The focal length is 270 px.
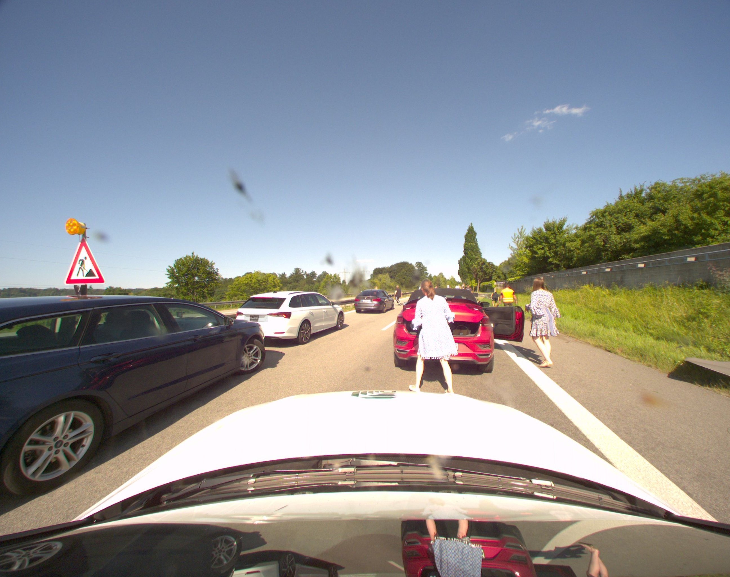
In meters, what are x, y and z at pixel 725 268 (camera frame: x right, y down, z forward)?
(10.49, -0.53, 8.05)

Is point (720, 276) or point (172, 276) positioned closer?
point (720, 276)

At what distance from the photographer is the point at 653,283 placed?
435 inches

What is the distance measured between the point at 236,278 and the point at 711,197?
48.5m

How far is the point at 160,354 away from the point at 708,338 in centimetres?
1139

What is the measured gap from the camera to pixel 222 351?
4.10m

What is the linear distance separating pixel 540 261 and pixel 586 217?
885cm

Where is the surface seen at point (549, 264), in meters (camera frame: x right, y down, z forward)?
(16.91, -2.03, 25.70)

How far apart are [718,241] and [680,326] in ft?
20.2

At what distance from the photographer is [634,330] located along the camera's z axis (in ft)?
30.7

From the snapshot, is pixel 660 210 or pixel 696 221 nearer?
pixel 696 221

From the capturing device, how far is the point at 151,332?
11.2ft

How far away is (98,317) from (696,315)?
13.0m

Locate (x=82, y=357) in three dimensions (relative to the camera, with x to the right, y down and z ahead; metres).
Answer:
(-2.48, 0.60, 2.36)

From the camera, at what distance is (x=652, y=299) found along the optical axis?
10349 millimetres

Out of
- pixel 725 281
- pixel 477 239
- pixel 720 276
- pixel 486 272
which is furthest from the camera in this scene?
pixel 477 239

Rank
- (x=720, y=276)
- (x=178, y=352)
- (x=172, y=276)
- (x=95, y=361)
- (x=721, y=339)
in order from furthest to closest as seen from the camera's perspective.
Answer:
(x=172, y=276)
(x=720, y=276)
(x=721, y=339)
(x=178, y=352)
(x=95, y=361)

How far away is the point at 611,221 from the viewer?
15879 mm

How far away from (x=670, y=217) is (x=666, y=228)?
45 centimetres

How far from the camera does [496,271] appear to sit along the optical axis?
155 feet

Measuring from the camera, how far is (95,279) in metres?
6.05

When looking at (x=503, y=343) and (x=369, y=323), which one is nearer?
(x=503, y=343)

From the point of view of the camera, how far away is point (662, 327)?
318 inches
